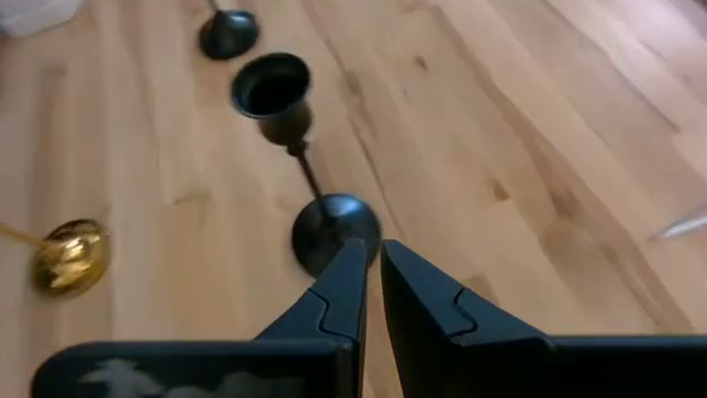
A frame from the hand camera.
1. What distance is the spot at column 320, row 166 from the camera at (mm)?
330
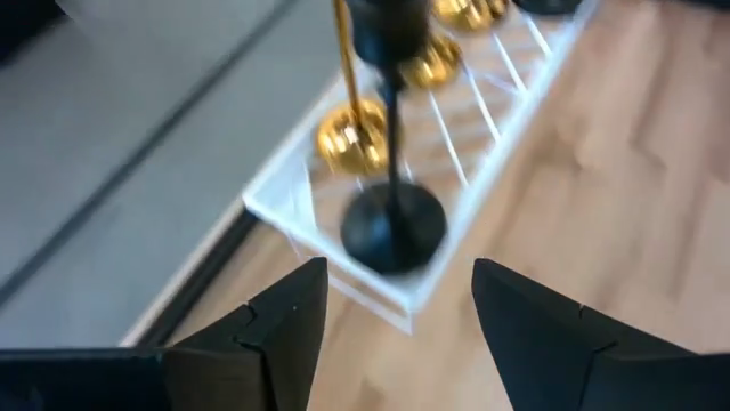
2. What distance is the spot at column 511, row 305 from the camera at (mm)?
83
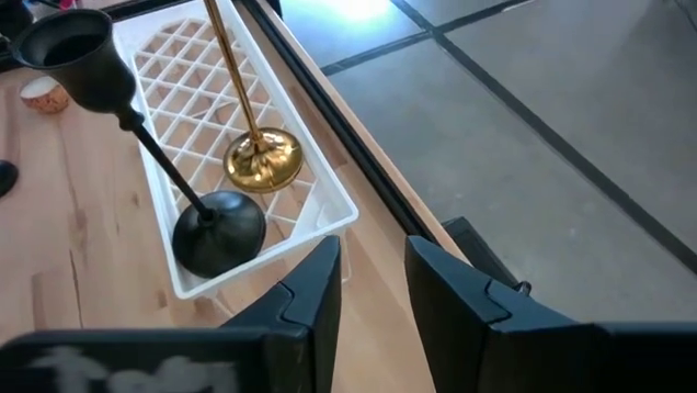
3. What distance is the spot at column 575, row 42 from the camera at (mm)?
1947
